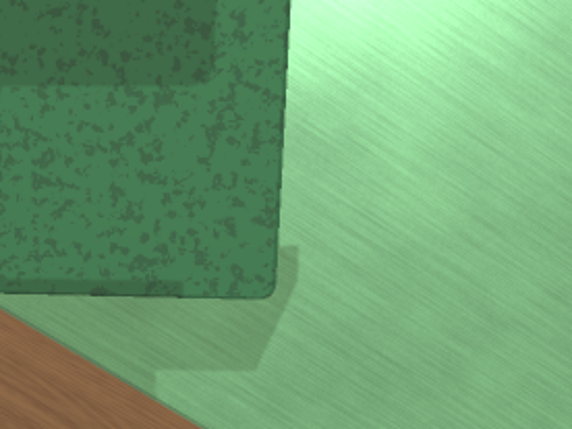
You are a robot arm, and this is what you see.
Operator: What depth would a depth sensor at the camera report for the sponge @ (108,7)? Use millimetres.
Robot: 171 millimetres
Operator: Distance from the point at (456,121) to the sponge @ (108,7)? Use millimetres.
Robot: 93 millimetres
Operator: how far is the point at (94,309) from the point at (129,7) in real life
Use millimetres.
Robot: 89 millimetres
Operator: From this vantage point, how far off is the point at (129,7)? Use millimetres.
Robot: 171 millimetres
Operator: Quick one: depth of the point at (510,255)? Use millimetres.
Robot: 239 millimetres
